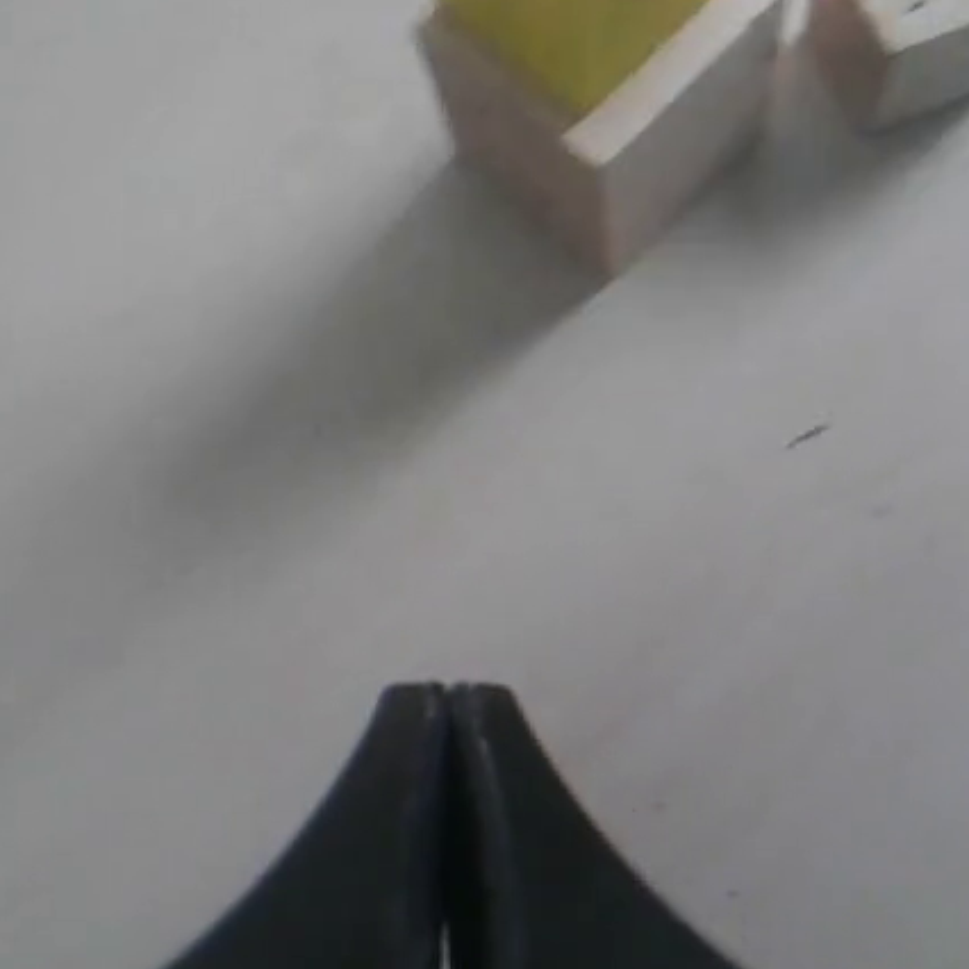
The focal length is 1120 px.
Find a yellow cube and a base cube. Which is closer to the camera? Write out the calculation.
Yellow cube: pixel (574, 32), depth ≈ 28.6 cm
Base cube: pixel (610, 174), depth ≈ 32.2 cm
Compare the depths: 28.6 < 32.2
Answer: yellow cube
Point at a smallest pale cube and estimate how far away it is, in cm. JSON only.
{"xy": [908, 44], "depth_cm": 34.4}
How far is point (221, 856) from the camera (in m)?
0.363
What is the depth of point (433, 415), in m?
0.389
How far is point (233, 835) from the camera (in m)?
0.364
